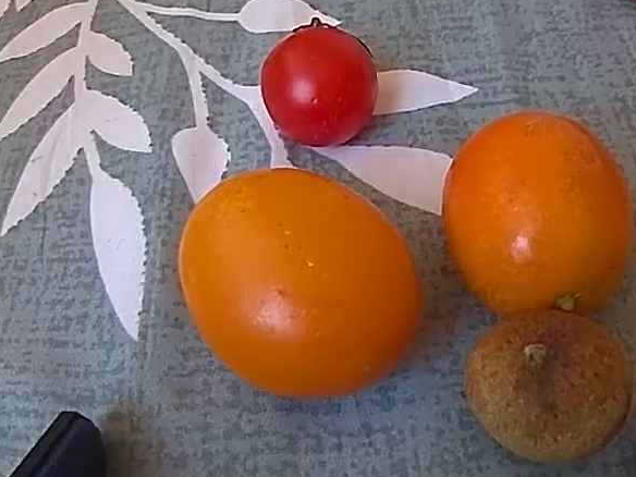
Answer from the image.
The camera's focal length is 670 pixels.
Suppose the red tomato near (318, 85) was accidentally set down in the small brown fruit near (550, 384)'s spot. To return it, should it go left or right in this view?
(A) left
(B) right
A

If crop_x is updated from the small brown fruit near (550, 384)'s center x to the red tomato near (318, 85)'s center x, does the crop move toward the left or right?
(A) left
(B) right
A

